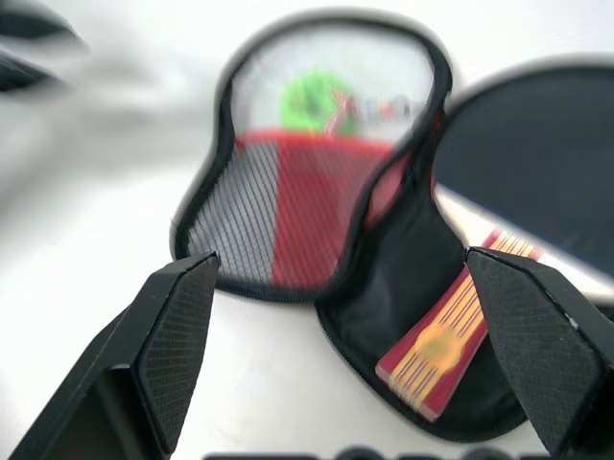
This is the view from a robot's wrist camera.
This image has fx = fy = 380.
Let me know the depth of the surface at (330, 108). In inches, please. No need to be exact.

10 inches.

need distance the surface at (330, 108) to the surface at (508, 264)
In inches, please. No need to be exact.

8 inches.

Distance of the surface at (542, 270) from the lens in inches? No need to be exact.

3 inches.

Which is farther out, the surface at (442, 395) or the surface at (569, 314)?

The surface at (442, 395).

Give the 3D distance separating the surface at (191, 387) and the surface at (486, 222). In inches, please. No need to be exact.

7 inches.

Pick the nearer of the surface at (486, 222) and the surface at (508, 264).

The surface at (508, 264).

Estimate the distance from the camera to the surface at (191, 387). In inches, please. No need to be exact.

3 inches.

